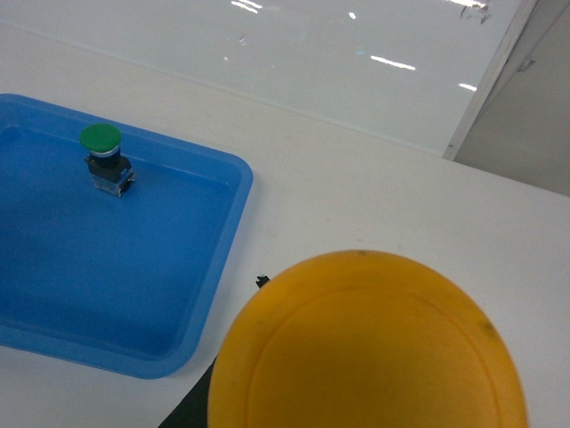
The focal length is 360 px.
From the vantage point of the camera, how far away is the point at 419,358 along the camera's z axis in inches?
2.69

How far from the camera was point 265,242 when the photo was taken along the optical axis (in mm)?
401

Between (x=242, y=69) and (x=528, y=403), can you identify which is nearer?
(x=528, y=403)

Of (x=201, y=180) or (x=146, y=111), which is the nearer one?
(x=201, y=180)

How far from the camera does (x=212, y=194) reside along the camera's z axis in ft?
1.389

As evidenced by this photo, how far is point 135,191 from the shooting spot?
0.403 meters

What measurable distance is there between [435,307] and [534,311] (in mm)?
449

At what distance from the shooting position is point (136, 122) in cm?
47.1

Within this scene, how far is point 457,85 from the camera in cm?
52.5

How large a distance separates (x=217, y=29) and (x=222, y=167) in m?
0.234

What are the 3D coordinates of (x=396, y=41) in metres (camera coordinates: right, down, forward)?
(0.151, -0.256, 0.502)

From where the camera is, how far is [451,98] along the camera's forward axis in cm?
53.6

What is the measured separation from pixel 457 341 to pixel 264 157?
0.432 metres

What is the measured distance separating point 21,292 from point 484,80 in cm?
62.2

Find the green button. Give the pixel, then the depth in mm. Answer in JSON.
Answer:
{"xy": [106, 158], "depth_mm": 351}

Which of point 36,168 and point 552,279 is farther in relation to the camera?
point 552,279

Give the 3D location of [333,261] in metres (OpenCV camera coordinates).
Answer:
(0.010, 0.009, 0.079)

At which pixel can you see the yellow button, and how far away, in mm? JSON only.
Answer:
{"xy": [365, 349], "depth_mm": 70}

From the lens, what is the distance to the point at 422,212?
1.583 feet
